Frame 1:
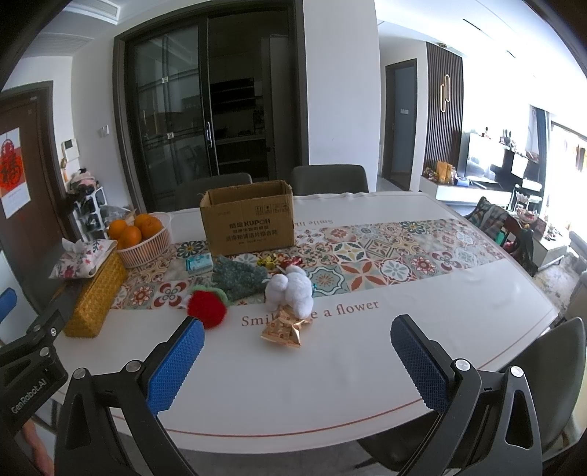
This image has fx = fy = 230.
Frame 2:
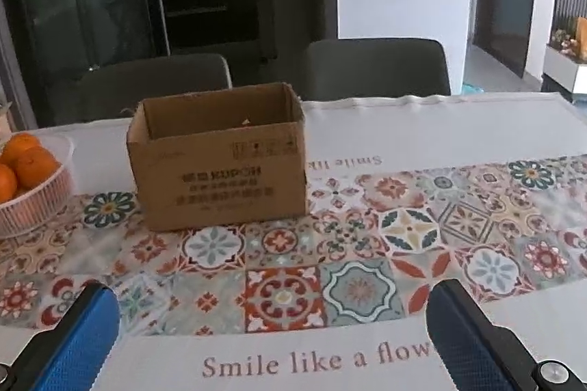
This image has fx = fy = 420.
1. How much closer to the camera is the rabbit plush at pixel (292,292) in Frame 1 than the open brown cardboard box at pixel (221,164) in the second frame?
5.2 inches.
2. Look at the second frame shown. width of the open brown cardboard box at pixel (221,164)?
8.9 inches.
